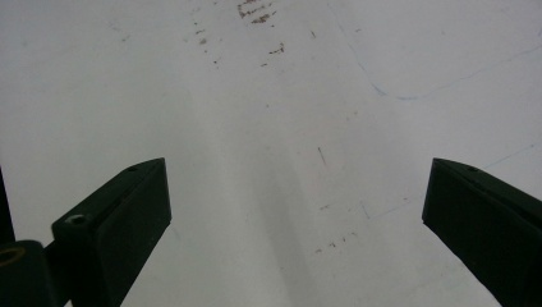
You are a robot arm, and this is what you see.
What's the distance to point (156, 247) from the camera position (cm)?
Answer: 20.3
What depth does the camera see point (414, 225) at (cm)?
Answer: 20.7
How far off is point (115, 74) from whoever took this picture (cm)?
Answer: 23.2
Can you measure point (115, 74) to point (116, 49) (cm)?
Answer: 2.4
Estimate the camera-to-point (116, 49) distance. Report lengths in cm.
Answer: 23.7
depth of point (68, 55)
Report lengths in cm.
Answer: 23.6
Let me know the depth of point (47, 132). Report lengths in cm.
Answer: 22.2
